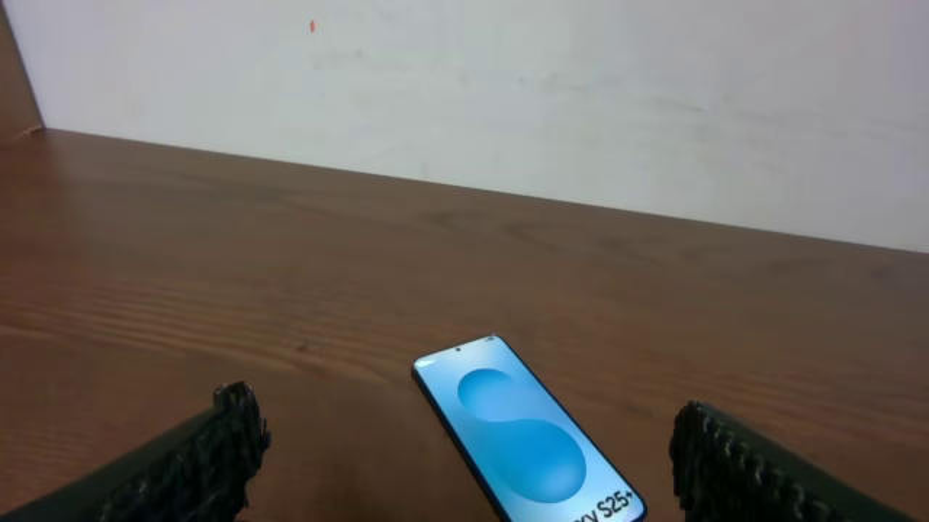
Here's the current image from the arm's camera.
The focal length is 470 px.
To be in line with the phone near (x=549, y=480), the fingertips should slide 0.05 m right.
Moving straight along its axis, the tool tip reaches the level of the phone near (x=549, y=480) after 0.11 m.
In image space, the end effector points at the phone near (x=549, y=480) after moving down.
